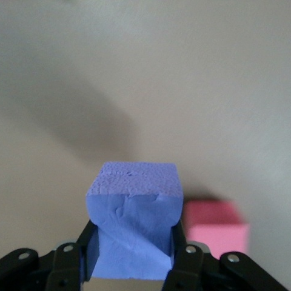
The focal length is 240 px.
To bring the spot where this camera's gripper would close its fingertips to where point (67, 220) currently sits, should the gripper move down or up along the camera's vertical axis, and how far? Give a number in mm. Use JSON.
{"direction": "down", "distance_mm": 42}

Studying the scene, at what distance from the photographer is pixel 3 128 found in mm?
309

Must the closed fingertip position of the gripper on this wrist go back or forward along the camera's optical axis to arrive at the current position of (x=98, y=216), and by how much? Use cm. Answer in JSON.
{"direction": "back", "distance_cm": 2.8}

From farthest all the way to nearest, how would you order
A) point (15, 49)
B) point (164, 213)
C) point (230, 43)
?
point (15, 49) > point (230, 43) > point (164, 213)

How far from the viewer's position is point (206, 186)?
0.306 metres

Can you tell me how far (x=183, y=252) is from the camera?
0.113 m

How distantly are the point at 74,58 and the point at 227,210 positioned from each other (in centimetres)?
26.0

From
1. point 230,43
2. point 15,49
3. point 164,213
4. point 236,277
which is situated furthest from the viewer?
point 15,49

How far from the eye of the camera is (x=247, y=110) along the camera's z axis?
0.278m

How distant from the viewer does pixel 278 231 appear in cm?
31.2

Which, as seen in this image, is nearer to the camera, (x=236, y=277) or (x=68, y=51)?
(x=236, y=277)

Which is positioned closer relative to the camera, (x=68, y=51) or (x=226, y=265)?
(x=226, y=265)

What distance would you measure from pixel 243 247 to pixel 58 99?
27.8 cm

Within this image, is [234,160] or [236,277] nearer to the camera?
[236,277]

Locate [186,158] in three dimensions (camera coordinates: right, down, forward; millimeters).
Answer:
(53, 16, 298)

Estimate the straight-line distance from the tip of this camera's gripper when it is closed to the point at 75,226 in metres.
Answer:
0.202

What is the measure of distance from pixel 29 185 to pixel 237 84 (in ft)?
0.989

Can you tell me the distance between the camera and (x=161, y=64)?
10.80 inches

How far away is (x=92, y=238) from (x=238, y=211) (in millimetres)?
236

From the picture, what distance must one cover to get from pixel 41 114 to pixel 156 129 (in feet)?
0.481

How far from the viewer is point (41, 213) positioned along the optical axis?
1.098 ft

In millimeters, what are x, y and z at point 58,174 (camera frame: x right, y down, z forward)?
(-116, 39, 318)

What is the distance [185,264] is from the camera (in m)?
0.102

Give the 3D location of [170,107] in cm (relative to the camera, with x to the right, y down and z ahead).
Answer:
(3.1, -4.6, 28.5)

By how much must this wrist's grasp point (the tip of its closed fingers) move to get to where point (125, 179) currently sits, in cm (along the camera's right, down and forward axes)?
(-0.6, -4.2, -1.3)

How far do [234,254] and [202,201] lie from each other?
0.207m

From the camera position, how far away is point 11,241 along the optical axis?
349 mm
